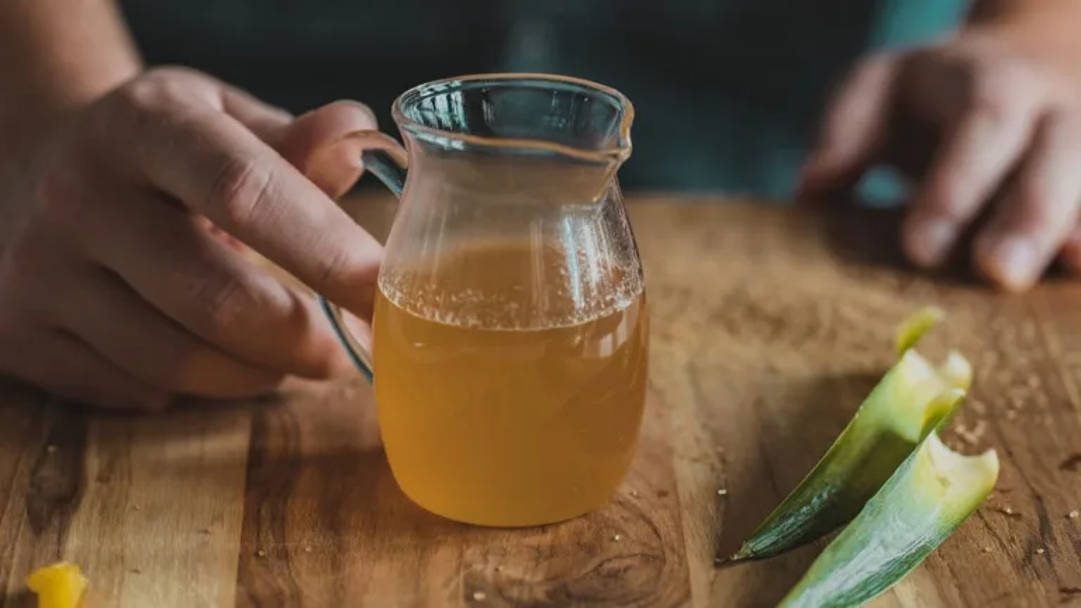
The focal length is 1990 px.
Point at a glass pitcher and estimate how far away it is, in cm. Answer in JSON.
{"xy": [507, 299], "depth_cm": 51.2}
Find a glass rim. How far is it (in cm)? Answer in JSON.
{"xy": [515, 142], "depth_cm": 49.6}
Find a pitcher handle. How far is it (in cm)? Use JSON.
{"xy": [394, 179], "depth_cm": 54.6}
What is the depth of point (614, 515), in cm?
54.5
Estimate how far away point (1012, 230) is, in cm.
69.9
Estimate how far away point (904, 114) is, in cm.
78.3
